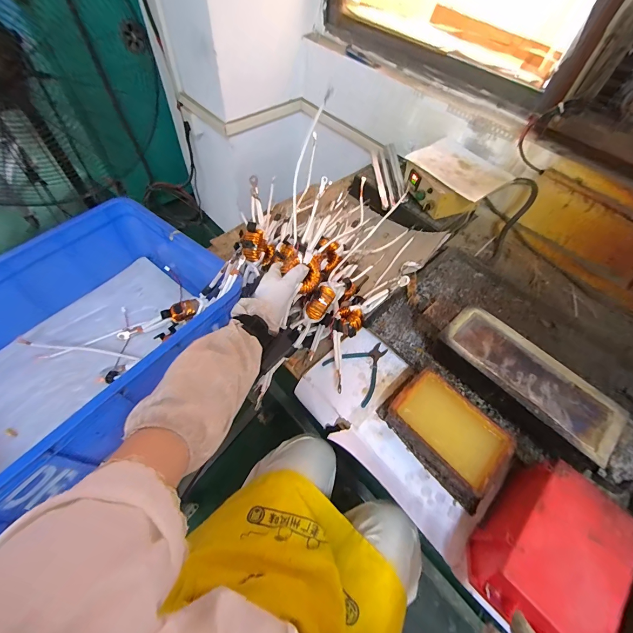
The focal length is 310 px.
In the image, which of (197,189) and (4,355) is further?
(197,189)

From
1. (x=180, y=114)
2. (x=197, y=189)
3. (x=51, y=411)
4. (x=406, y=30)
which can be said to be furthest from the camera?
(x=197, y=189)

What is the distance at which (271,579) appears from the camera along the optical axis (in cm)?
45.4

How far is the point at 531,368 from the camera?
2.059 feet

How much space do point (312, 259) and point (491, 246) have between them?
2.129 feet

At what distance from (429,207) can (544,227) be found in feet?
1.20

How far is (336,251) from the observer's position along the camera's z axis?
741 millimetres

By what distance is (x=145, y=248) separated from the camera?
89.3 cm

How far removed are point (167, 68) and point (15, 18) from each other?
23.16 inches

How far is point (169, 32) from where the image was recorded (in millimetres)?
1179

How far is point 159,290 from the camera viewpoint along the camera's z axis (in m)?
0.84

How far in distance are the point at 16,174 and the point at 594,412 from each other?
3073mm

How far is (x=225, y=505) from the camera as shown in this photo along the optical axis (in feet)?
1.93

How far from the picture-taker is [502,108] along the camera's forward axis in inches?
36.20

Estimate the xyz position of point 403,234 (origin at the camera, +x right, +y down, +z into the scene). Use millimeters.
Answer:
(253, -237, 907)

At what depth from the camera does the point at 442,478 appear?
0.57 m

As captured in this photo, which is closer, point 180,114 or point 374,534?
point 374,534

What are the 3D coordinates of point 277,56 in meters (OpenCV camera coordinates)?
(-0.148, -0.979, 1.181)

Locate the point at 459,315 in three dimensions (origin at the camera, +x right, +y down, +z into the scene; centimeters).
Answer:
(31.5, -0.3, 69.0)

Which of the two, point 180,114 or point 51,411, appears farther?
point 180,114

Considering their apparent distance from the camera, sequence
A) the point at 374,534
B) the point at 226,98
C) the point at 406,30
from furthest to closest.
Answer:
the point at 226,98 → the point at 406,30 → the point at 374,534

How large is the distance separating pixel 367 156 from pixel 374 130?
0.441 feet

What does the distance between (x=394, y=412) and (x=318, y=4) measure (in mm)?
1450
